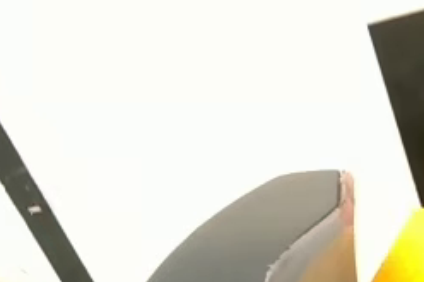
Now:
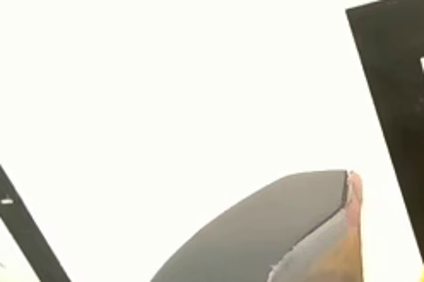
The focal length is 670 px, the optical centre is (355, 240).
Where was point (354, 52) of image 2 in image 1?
[374, 61]
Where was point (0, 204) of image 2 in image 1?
[28, 212]
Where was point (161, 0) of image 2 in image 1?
[197, 19]
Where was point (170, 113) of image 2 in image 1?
[201, 120]
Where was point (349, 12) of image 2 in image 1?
[370, 27]
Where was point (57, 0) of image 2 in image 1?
[97, 20]
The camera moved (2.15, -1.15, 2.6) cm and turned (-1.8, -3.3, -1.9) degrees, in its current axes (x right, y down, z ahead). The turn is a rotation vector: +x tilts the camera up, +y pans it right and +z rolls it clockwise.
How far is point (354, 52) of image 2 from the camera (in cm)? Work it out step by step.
Match in image 1: (374, 61)
Lens distortion: small
With the camera's turn undone = (374, 61) rotated by (1.8, 3.3, 1.9) degrees = (419, 39)
Shift in x = 419 - 354 = 65 px
Pixels from centre = 419 - 355 = 64 px
Depth = (focal length * move right - pixels from centre * move ahead) / shift = (670 * 2.15 - 64 * 2.6) / 65 = (1440.5 - 166.4) / 65 = 1274.1 / 65 = 19.6 cm
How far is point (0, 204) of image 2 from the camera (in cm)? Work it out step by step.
Match in image 1: (28, 212)
Lens distortion: small
With the camera's turn undone = (28, 212) rotated by (1.8, 3.3, 1.9) degrees = (75, 182)
Shift in x = 75 - 0 = 75 px
Pixels from centre = 75 - 355 = -280 px
Depth = (focal length * move right - pixels from centre * move ahead) / shift = (670 * 2.15 - (-280) * 2.6) / 75 = (1440.5 - (-728)) / 75 = 2168.5 / 75 = 28.9 cm
